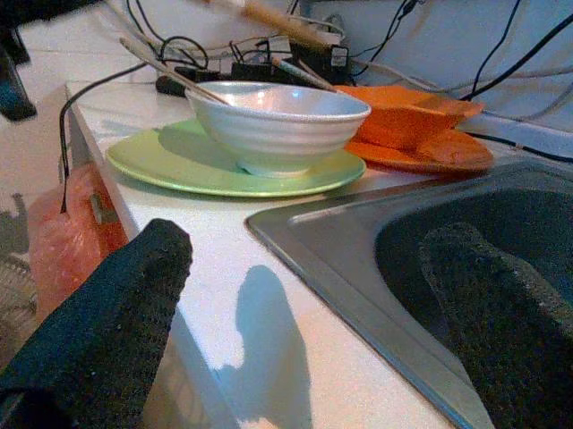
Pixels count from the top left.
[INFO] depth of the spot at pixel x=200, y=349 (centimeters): 15.1
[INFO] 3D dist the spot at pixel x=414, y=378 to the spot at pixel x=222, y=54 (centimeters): 81.3
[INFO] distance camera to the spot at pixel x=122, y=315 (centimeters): 6.4
